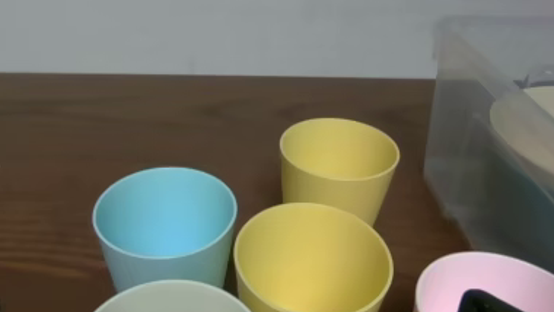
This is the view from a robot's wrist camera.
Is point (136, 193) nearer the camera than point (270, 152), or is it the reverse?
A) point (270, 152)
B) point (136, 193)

B

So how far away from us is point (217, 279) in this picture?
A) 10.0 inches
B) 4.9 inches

A

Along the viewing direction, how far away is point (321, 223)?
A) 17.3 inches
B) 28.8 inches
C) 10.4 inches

C

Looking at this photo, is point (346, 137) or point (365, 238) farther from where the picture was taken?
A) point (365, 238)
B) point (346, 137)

B

